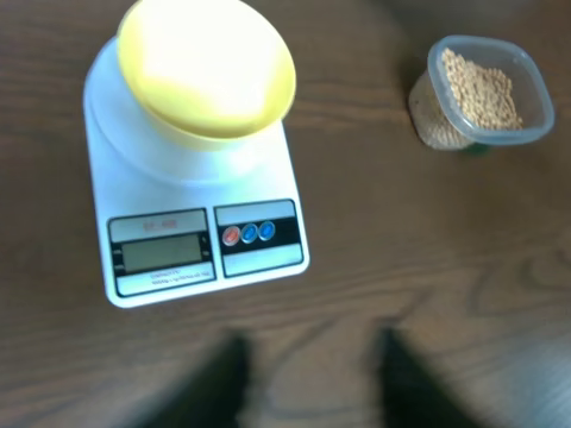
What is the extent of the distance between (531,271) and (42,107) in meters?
0.506

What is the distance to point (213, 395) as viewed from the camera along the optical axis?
66mm

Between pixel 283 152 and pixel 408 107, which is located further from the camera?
pixel 408 107

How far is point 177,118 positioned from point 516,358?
0.403m

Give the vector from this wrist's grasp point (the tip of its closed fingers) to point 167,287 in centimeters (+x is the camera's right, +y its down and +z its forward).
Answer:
(-9.0, 1.8, 18.5)

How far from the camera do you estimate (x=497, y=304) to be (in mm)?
397

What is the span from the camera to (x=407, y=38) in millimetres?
469

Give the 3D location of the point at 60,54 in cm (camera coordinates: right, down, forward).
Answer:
(-17.7, -12.6, 31.8)

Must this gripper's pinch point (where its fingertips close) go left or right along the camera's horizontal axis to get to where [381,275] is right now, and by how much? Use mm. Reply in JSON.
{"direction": "right", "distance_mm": 84}

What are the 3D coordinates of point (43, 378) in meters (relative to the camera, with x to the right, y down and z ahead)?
(-0.152, 0.104, 0.255)

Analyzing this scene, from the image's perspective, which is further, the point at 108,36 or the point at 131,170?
the point at 108,36

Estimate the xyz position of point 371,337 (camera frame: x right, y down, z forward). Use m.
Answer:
(0.077, 0.110, 0.338)

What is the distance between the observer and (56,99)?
1.006 feet

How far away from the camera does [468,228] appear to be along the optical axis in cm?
41.3

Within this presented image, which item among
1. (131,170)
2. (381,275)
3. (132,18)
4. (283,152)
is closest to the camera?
(132,18)

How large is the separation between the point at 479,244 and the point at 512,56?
22.0cm

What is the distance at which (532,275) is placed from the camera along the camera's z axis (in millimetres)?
426

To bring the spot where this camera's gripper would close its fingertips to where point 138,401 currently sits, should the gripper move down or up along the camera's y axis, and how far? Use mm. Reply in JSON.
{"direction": "down", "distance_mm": 93}

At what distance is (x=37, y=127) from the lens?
0.296m

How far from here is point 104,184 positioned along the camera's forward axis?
0.278 m

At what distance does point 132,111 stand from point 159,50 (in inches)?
1.95

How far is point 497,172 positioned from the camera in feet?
1.496

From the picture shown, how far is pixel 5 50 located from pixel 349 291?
0.330 metres

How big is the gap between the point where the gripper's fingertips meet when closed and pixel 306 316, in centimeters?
23.4

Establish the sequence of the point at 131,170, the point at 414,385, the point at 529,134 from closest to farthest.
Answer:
the point at 414,385, the point at 131,170, the point at 529,134

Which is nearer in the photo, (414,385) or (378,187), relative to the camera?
(414,385)
